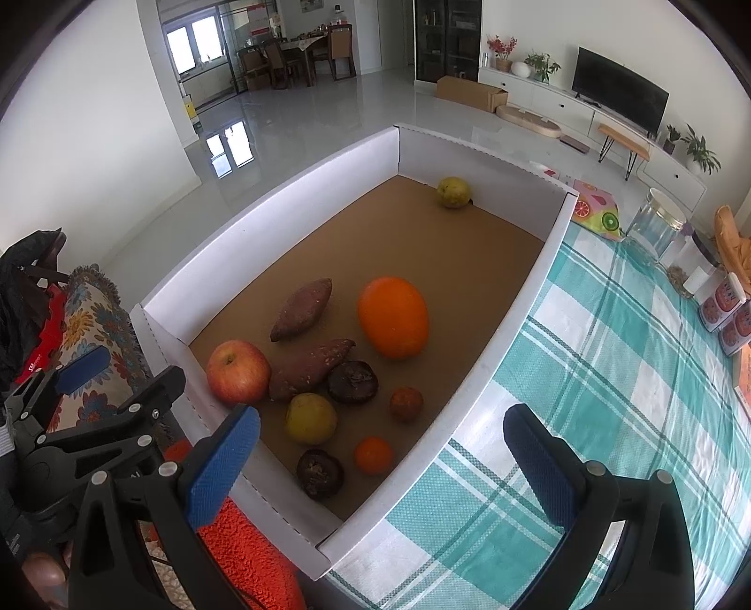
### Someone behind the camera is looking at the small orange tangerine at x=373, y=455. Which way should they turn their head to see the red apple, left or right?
left

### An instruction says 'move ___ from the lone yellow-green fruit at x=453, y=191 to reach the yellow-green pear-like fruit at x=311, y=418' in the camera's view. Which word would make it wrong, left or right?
right

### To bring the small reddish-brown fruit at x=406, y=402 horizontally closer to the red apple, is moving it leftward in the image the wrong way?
no

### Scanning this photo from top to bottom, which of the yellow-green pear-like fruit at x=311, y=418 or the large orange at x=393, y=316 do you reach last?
the yellow-green pear-like fruit

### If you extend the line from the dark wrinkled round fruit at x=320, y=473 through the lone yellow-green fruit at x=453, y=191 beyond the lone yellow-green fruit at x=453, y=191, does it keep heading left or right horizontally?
right

